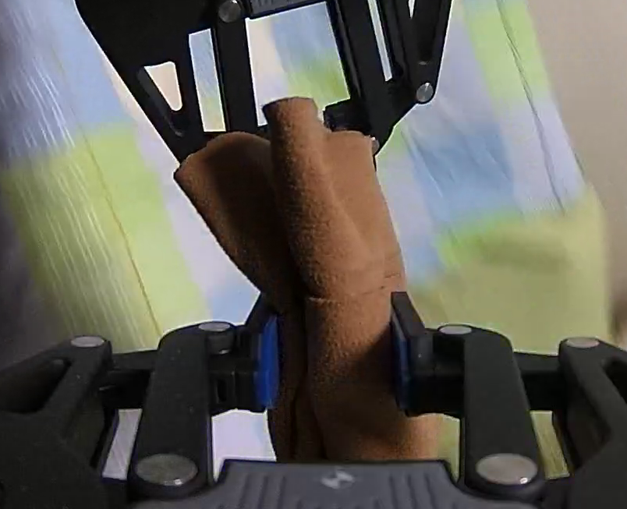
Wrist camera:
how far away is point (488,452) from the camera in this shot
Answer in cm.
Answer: about 6.4 cm
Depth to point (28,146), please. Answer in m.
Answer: about 0.376 m
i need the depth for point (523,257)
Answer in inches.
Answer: about 35.9 in
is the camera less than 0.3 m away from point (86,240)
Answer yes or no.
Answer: no
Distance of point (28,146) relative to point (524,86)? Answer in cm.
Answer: about 73.5 cm
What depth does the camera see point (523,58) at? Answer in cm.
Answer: about 83.8 cm
